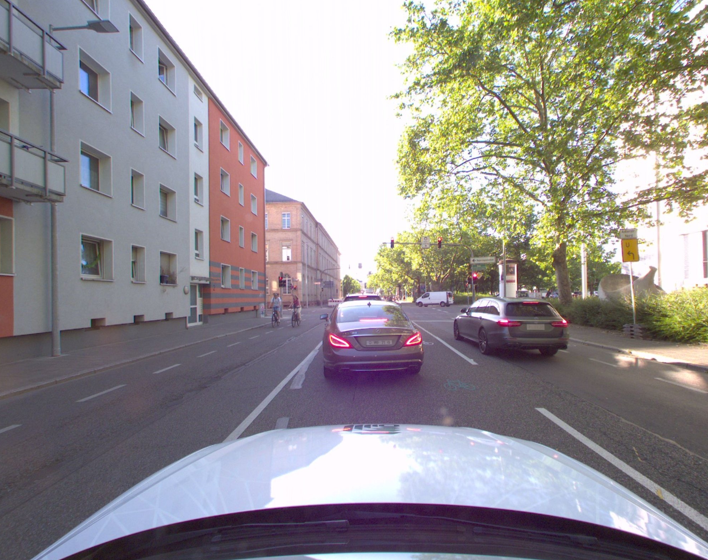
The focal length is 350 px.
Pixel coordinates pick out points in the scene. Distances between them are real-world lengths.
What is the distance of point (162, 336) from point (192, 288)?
4298 mm

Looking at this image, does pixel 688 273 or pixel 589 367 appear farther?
pixel 688 273

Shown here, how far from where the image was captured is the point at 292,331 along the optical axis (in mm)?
16077

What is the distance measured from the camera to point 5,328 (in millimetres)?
8316

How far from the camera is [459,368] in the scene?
699cm

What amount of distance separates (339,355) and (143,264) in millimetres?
11005

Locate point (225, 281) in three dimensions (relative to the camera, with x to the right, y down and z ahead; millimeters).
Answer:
(-7730, 129, 21212)

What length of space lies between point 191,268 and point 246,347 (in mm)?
7484

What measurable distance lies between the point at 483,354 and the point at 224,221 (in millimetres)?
17700

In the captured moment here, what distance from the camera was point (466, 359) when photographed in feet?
26.0

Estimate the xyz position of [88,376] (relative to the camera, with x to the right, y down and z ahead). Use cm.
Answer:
(-569, 205, 757)

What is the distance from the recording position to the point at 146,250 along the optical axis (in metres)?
13.5

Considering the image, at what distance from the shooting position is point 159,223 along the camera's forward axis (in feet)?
47.3

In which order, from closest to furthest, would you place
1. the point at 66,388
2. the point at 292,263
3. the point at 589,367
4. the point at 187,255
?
the point at 66,388, the point at 589,367, the point at 187,255, the point at 292,263

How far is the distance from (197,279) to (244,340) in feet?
18.5

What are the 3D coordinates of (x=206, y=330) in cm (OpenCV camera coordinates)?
(-681, 233, 1621)

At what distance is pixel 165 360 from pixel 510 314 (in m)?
8.80

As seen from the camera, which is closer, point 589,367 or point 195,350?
point 589,367

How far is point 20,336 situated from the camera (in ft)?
29.0

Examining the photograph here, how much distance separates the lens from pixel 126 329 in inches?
492

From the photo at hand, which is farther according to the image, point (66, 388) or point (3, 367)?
point (3, 367)

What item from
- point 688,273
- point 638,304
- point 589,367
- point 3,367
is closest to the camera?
point 589,367

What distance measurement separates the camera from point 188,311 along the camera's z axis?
53.3 ft
